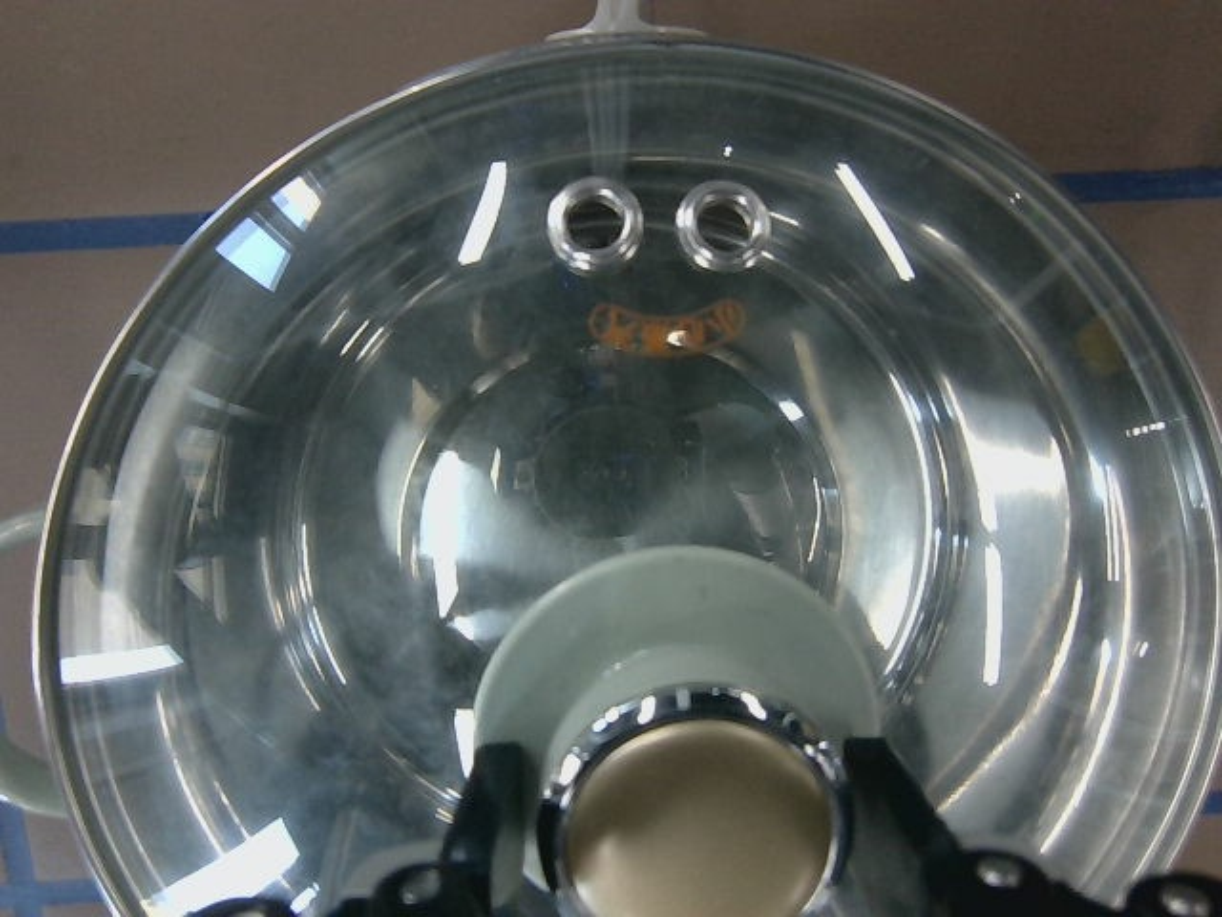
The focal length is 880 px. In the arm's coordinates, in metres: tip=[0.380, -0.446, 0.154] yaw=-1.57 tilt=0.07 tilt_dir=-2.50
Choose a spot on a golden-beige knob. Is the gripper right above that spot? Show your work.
Golden-beige knob: pixel (692, 822)
Going straight down, the gripper lands at: (682, 784)
Offset right in the picture ~ -0.003 m
Offset up in the picture ~ 0.015 m, ignoring height (the point only appears below the landing spot because of the viewpoint)
Picture right, in the arm's axes = (cos(yaw), sin(yaw)) = (cos(-1.57), sin(-1.57)) = (0.001, -1.000)
Picture up, in the arm's axes = (-sin(yaw), cos(yaw)) = (1.000, 0.001)
Move = offset right * picture right + offset up * picture up = -0.003 * (0.001, -1.000) + 0.015 * (1.000, 0.001) = (0.015, 0.003) m
Target = tip + move = (0.380, -0.446) + (0.015, 0.003) = (0.395, -0.443) m
Length of the move = sqrt(0.015**2 + 0.003**2) = 0.015 m
Lined up (within 0.02 m)? 0.015 < 0.02, so yes
